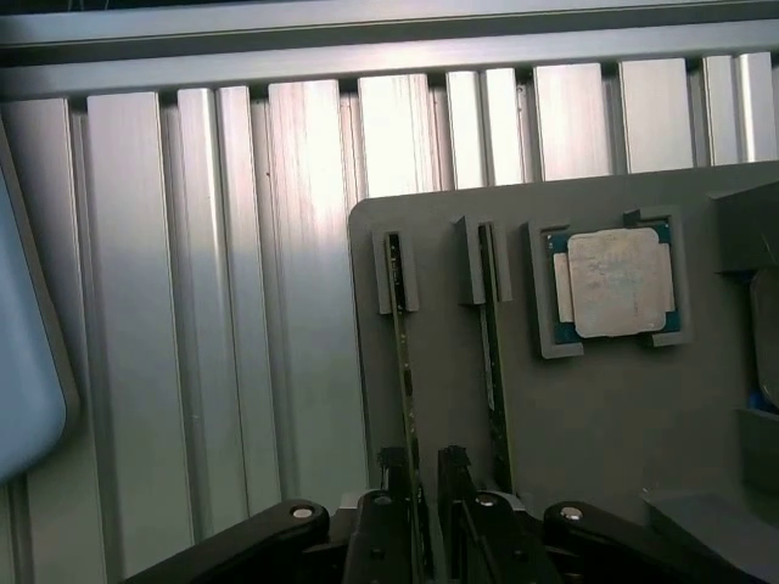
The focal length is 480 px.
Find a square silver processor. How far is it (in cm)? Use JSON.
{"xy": [617, 268], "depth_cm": 19.6}
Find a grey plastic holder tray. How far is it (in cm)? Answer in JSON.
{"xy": [617, 422], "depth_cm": 20.8}
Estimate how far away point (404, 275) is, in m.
0.186
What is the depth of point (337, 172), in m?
0.215
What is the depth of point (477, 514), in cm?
9.8
